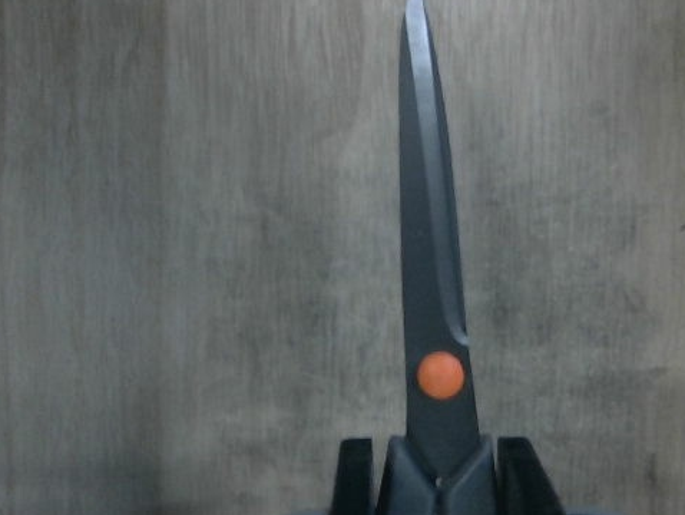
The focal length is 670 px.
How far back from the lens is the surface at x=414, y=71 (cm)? 15.5 centimetres
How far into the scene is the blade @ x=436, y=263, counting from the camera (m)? 0.147 metres
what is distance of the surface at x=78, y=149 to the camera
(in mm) 179 millimetres
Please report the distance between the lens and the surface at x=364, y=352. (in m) 0.187 metres
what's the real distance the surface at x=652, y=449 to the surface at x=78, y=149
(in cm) 18.2 centimetres
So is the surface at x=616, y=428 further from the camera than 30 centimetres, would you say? no
